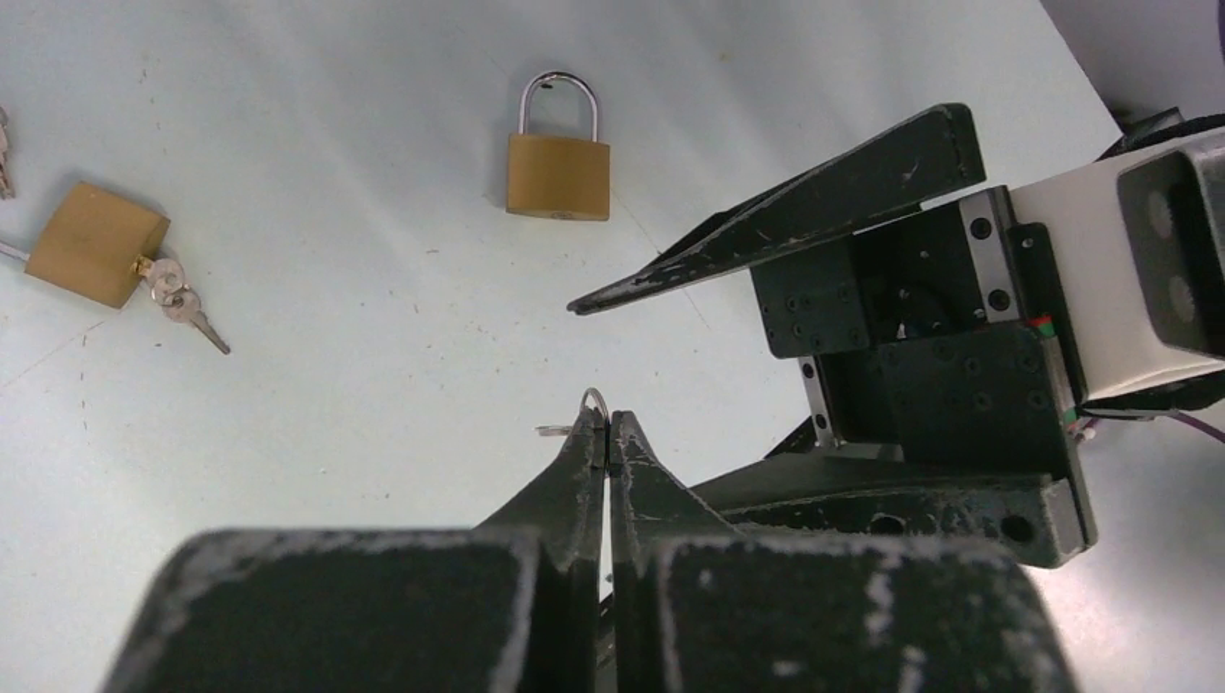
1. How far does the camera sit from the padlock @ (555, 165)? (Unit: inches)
It's about 15.6in away.
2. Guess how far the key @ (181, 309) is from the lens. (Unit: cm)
Roughly 35.0cm from the viewpoint.
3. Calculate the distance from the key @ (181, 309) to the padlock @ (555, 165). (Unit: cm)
They're about 23.3cm apart.
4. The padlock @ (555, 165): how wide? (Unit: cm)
My estimate is 6.3cm.
